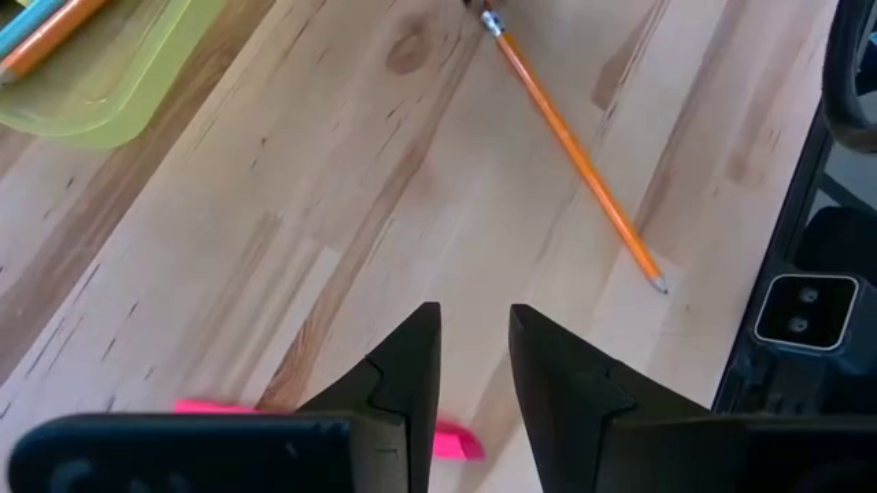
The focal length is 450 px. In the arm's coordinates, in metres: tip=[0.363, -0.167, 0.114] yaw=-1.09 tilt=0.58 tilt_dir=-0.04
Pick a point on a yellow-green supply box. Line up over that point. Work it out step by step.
Yellow-green supply box: at (87, 102)
Going straight down, the gripper lands at: (392, 322)
Gap right in the picture: about -0.133 m
Gap up in the picture: about 0.092 m
Picture right, in the arm's axes = (cos(yaw), sin(yaw)) = (cos(-1.09), sin(-1.09)) = (0.462, -0.887)
Picture up, in the arm's axes = (-sin(yaw), cos(yaw)) = (0.887, 0.462)
Move = gap right * picture right + gap up * picture up = -0.133 * (0.462, -0.887) + 0.092 * (0.887, 0.462) = (0.020, 0.160) m
New position = tip + move = (0.363, -0.167) + (0.020, 0.160) = (0.383, -0.007) m
Length of the move = sqrt(0.020^2 + 0.160^2) = 0.161 m
Lined up to begin with (within 0.02 m)? 0.161 >= 0.02, so no
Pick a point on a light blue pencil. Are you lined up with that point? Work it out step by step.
Light blue pencil: at (29, 25)
Going straight down, the gripper lands at: (392, 322)
Gap right in the picture: about -0.150 m
Gap up in the picture: about 0.117 m
Picture right, in the arm's axes = (cos(yaw), sin(yaw)) = (cos(-1.09), sin(-1.09)) = (0.462, -0.887)
Picture up, in the arm's axes = (-sin(yaw), cos(yaw)) = (0.887, 0.462)
Move = gap right * picture right + gap up * picture up = -0.150 * (0.462, -0.887) + 0.117 * (0.887, 0.462) = (0.034, 0.187) m
New position = tip + move = (0.363, -0.167) + (0.034, 0.187) = (0.397, 0.020) m
Length of the move = sqrt(0.034^2 + 0.187^2) = 0.190 m
Lined up (within 0.02 m)? 0.190 >= 0.02, so no
